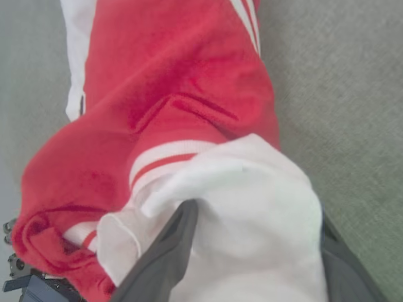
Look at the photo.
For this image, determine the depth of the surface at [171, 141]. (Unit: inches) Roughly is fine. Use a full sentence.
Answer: Seen from the camera, the surface at [171, 141] lies at a depth of 4 in.
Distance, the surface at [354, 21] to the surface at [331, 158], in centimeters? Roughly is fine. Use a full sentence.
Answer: The distance of the surface at [354, 21] from the surface at [331, 158] is about 8 cm.
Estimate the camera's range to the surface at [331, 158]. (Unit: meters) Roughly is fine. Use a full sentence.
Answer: The surface at [331, 158] sits 0.14 m from the camera.
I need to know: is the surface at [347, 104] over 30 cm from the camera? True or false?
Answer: false
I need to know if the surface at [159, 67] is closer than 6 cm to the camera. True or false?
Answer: false
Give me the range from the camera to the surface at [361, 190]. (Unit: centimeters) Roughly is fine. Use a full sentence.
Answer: Looking through the camera, the surface at [361, 190] is about 13 cm away.
